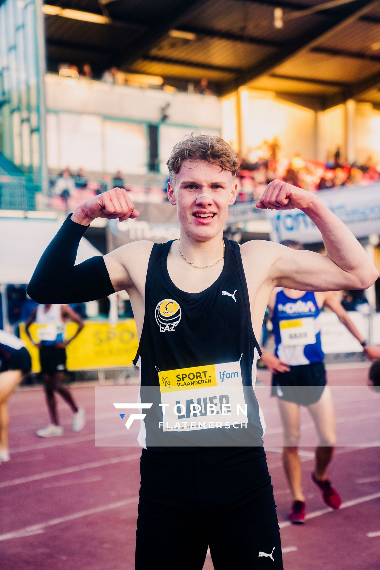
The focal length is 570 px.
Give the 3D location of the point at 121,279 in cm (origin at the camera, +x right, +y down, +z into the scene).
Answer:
(-26, -2, 219)

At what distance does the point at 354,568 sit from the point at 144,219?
965 cm

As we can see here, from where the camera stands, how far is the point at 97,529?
4539 mm

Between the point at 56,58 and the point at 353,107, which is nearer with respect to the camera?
the point at 56,58

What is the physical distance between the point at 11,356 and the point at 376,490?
12.9ft

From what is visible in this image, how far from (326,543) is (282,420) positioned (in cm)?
101

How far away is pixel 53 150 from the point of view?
21125 mm

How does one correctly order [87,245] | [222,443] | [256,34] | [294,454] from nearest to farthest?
1. [222,443]
2. [294,454]
3. [87,245]
4. [256,34]

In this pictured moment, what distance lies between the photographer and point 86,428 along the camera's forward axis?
8469 mm

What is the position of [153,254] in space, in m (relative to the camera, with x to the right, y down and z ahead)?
(-0.14, -0.12, 2.20)

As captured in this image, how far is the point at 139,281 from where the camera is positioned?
7.06ft

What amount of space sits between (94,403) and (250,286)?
30.3 ft

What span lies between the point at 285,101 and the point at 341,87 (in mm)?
3062

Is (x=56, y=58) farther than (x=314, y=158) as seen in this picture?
No

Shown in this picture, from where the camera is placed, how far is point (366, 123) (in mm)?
28859

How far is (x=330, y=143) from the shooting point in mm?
28547

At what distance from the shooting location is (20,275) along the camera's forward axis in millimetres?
10828

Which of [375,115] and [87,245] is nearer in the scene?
[87,245]

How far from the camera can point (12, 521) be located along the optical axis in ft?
15.6

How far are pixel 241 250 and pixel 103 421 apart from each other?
24.3 ft

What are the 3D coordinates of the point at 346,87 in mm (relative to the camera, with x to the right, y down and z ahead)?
(7836, -9868, 28344)

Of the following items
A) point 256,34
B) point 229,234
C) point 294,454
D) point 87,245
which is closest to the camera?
point 294,454

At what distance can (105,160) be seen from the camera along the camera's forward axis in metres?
22.3
